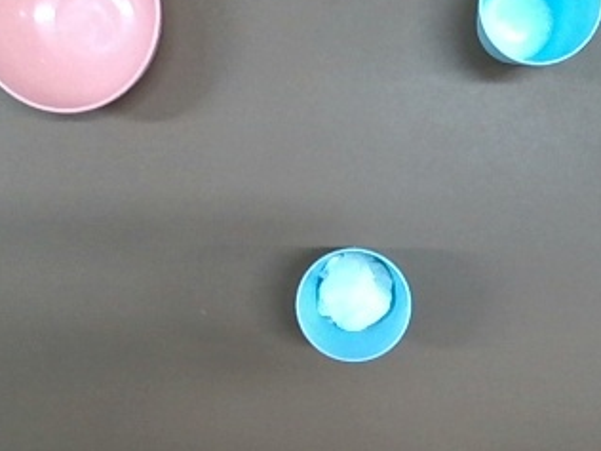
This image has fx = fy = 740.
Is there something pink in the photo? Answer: Yes, there is.
Looking at this photo, what's the depth of the spot seen at column 352, row 305 (cm)? Answer: 55.0 centimetres, roughly.
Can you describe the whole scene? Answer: A plain gray-brown surface is seen from above. A pink, round dish is partly visible at the upper left and a blue cup is cut off at the upper right. Another blue cup holding something pale and crumpled stands below the middle.
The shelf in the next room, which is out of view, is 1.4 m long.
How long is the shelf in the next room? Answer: 1.4 m
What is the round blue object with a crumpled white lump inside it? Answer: A blue cup
